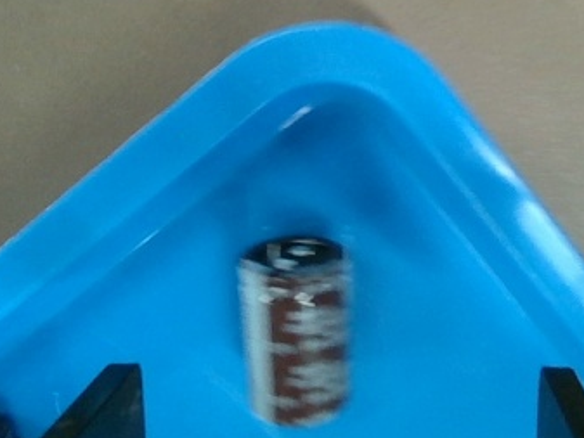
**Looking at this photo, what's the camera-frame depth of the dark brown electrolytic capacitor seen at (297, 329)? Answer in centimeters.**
18.1 centimeters

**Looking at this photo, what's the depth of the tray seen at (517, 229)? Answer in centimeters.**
17.0 centimeters

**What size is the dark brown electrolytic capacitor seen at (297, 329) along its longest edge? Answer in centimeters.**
5.3 centimeters

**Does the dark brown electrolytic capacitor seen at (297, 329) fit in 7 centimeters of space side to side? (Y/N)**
Y

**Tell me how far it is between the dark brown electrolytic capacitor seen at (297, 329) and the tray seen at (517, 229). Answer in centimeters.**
6.5 centimeters

